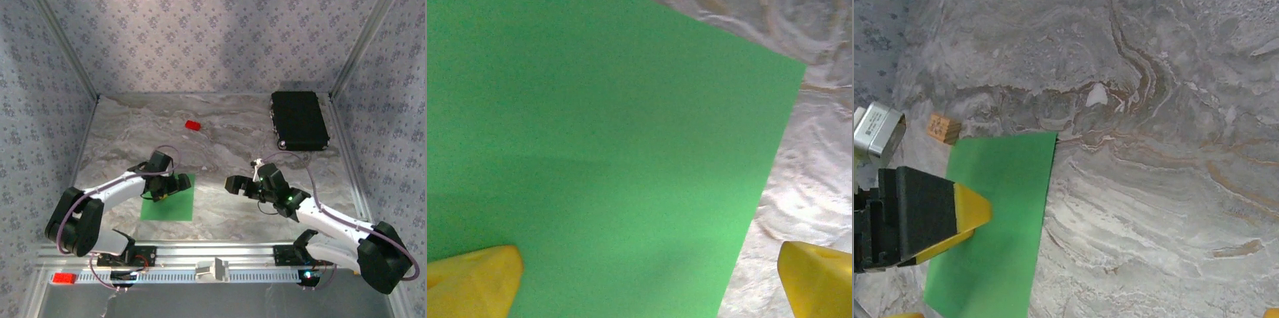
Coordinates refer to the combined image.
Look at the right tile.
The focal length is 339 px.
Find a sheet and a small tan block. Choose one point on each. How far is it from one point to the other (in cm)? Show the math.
Sheet: at (991, 251), depth ≈ 31.7 cm
Small tan block: at (943, 128), depth ≈ 39.9 cm
Offset across the image ≈ 15.7 cm
Depth offset = 39.9 − 31.7 = 8.2 cm
Total distance = √(offset across the image² + depth offset²) = √(15.7² + 8.2²) = 17.7 cm
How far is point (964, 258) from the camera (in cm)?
34.9
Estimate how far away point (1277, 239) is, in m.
0.16
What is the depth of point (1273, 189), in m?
0.16
